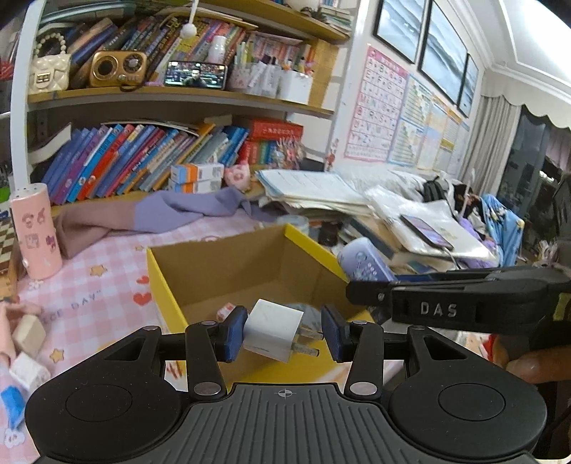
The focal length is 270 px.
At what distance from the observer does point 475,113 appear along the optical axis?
2446mm

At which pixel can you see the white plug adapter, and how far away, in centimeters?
(273, 330), 13.0 centimeters

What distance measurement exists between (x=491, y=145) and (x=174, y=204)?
3743 millimetres

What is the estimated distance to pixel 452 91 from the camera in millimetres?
1799

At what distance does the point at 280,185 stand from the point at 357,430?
0.644 metres

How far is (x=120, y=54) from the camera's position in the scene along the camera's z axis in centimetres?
37.8

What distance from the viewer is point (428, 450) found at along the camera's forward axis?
37 millimetres

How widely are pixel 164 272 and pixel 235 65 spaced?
0.586m

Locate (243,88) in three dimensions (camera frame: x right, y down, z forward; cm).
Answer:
(-11.1, -40.8, 59.5)

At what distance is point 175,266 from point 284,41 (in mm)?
753

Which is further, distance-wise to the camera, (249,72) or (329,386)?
(249,72)

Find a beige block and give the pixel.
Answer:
(28,334)

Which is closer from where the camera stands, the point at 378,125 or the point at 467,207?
the point at 378,125

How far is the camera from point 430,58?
1390 mm

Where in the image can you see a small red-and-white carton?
(226, 309)

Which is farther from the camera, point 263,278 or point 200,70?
point 200,70

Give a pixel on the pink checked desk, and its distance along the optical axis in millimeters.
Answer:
[107, 286], 379 millimeters

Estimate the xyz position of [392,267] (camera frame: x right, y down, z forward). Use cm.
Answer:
(24.4, 4.8, 58.7)

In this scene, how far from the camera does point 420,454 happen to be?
36 mm

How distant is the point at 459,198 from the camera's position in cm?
211.3

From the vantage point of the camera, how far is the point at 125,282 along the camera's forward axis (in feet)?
1.307
